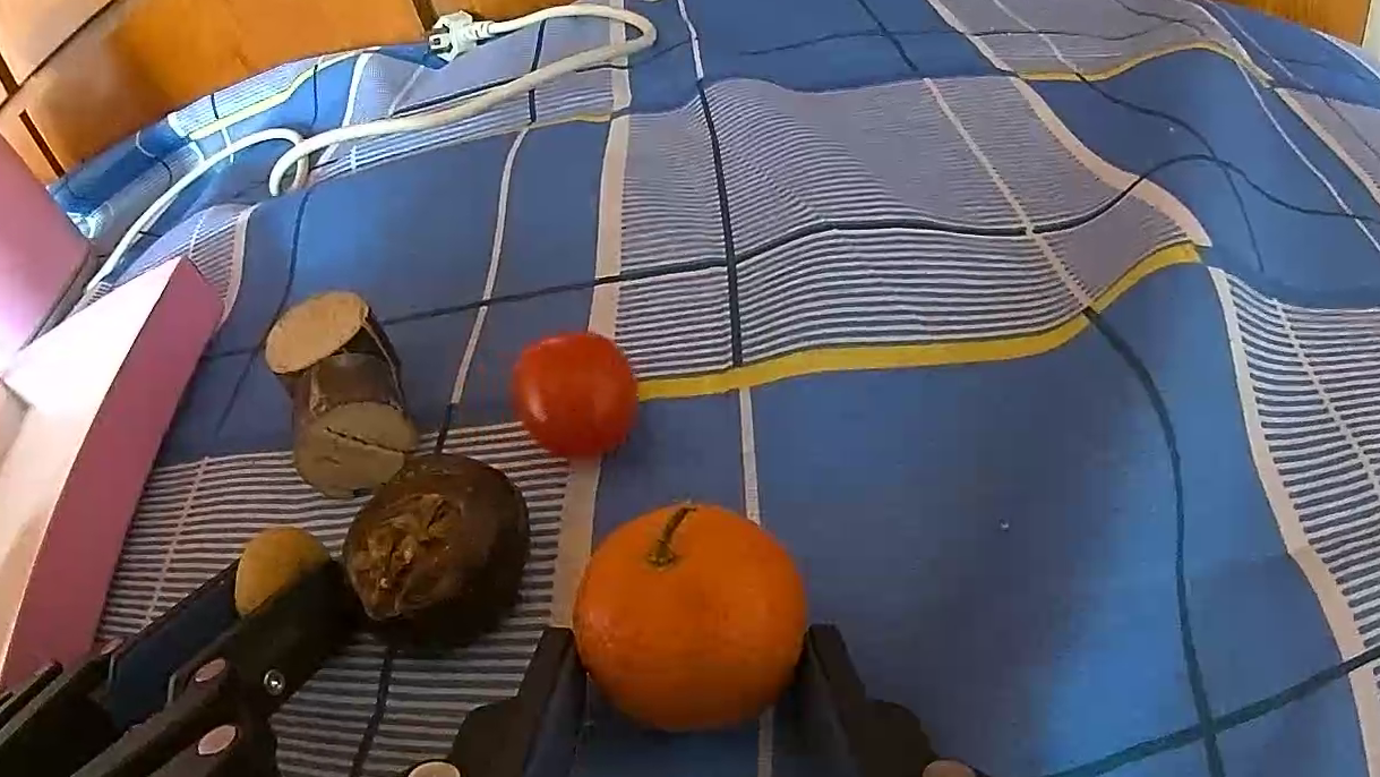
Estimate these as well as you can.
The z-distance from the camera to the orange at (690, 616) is 10.1 centimetres.
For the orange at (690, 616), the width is 3.8 centimetres.
